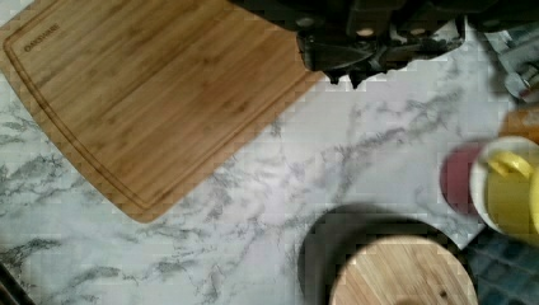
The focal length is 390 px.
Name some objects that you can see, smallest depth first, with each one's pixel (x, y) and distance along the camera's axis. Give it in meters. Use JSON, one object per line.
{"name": "round wooden lid", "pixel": [404, 270], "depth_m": 0.362}
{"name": "black round pot", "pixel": [336, 237], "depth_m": 0.408}
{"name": "yellow mug", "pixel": [512, 179], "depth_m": 0.410}
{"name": "white bowl", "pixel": [478, 178], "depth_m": 0.458}
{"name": "wooden cutting board", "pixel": [146, 99], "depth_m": 0.483}
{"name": "dark red bowl", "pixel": [455, 169], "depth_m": 0.504}

